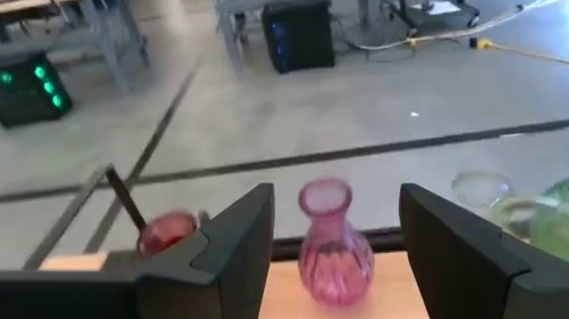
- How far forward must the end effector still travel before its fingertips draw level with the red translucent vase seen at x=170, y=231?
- 12.5 centimetres
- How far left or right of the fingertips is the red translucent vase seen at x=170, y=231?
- 10.3 centimetres left
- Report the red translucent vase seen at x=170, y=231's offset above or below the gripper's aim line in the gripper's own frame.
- 10.0 centimetres down
